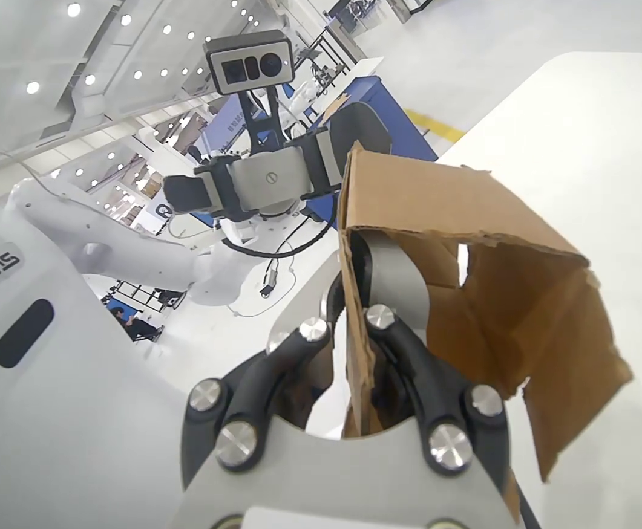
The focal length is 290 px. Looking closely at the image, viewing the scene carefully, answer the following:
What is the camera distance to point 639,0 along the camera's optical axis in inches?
52.42

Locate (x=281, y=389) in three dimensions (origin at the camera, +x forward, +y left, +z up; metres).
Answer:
(0.078, 0.009, -0.032)

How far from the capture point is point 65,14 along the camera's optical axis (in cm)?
319.6

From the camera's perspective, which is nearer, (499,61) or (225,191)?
(225,191)

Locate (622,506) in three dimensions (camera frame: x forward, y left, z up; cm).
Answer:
(21.7, -26.0, -21.3)

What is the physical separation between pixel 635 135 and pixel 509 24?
308.3 cm

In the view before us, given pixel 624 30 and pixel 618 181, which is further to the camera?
pixel 624 30

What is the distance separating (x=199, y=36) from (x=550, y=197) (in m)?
7.675

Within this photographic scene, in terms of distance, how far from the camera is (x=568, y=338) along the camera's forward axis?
0.104 meters

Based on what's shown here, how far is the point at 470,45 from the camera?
8.710 ft

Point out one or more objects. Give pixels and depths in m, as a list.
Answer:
- carton [518, 318]: 0.133 m

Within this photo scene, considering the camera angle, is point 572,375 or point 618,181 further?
point 618,181

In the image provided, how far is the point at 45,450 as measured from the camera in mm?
236

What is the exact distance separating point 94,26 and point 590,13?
18.408 ft

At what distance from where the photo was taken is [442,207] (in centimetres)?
9.5

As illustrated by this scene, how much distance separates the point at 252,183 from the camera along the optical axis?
22.4 cm

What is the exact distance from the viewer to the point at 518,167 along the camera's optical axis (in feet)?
1.655

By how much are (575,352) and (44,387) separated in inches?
14.52
